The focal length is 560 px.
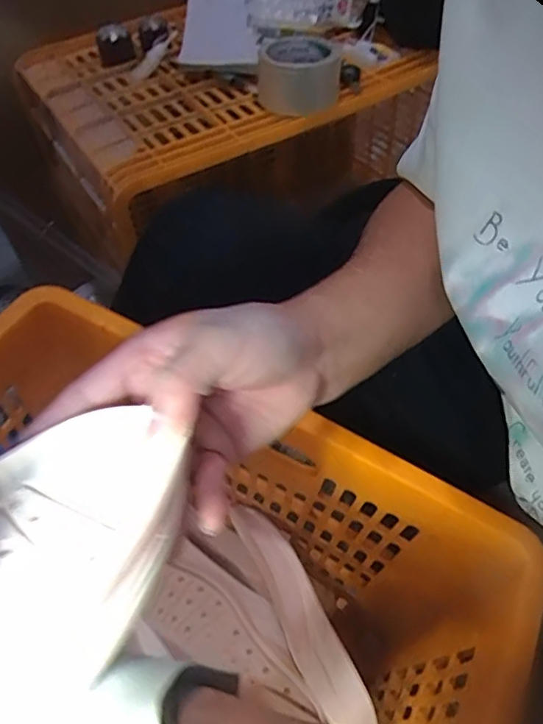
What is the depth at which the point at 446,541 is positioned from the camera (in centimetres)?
44.6

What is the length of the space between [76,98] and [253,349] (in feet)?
2.20

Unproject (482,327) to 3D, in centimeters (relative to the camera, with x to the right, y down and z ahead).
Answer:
(11.1, -1.8, 29.4)

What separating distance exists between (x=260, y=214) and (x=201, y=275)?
19.8cm

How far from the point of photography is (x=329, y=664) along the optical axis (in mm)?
540

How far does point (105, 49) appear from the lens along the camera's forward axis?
2.600 ft

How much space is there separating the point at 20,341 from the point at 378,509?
1.133 feet

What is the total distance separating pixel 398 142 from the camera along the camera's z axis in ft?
3.85

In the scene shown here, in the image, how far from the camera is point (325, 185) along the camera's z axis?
4.395 ft

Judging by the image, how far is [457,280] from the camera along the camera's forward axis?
31.8 centimetres

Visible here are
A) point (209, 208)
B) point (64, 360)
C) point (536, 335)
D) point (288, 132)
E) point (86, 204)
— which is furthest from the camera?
point (209, 208)

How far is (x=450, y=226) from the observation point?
0.31m

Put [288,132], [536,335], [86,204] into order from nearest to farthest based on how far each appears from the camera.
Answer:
1. [536,335]
2. [288,132]
3. [86,204]

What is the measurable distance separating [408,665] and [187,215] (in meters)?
0.80

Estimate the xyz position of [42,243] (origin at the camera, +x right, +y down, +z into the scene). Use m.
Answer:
(-0.415, -0.214, 1.013)

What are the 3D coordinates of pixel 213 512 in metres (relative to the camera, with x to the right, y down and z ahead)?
(-0.025, 0.065, 0.241)

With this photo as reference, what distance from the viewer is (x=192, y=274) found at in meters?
1.12

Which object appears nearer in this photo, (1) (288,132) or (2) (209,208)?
(1) (288,132)

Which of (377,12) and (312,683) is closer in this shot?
(312,683)

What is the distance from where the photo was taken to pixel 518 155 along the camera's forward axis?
0.899 feet

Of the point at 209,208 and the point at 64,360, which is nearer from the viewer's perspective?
the point at 64,360

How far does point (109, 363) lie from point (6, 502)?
77mm

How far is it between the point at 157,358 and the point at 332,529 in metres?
0.35
